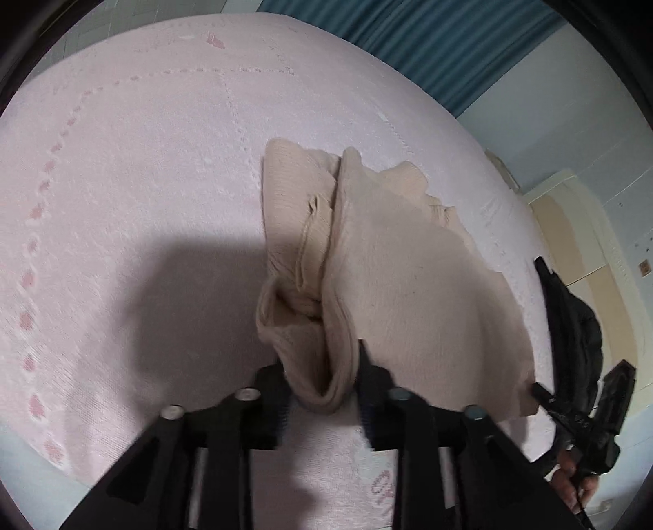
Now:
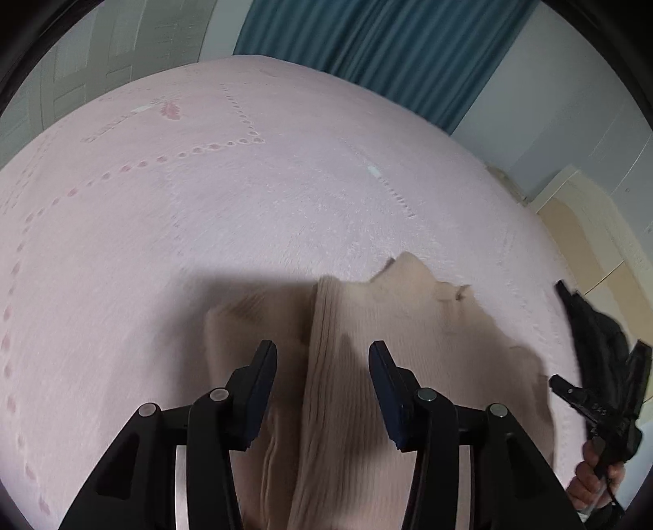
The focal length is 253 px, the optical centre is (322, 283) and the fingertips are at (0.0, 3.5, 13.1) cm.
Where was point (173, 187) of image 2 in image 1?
[227, 87]
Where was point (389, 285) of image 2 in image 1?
[391, 176]
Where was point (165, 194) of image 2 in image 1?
[221, 89]
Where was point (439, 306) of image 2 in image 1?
[429, 210]
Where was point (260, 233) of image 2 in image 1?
[296, 124]
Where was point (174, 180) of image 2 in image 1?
[227, 83]
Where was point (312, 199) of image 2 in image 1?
[334, 117]
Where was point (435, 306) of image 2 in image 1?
[426, 208]
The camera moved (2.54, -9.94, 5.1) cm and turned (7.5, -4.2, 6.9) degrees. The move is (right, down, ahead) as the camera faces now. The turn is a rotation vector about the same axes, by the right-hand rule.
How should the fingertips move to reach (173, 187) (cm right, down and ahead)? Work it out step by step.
Match in image 1: (227, 87)
Lens distortion: too large to triangulate
Estimated depth ≈ 21.0 cm
Right of the camera ≈ -15.2 cm
Down from the camera ≈ -9.7 cm
From the fingertips = (right, down, depth) - fingertips = (-15.2, -9.7, 21.0) - (0.0, 3.5, 13.1) = (-15.2, -13.2, 7.9) cm
Between the fingers? no
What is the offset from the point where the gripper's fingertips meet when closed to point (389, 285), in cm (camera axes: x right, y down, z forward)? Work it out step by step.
Match in image 1: (391, 176)
Lens distortion: too large to triangulate
Estimated depth ≈ 22.0 cm
Right of the camera ≈ 6.0 cm
Down from the camera ≈ 0.2 cm
From the fingertips = (right, down, depth) - fingertips = (6.0, 0.2, 22.0) - (0.0, 3.5, 13.1) = (6.0, -3.3, 8.9) cm
Between the fingers? no
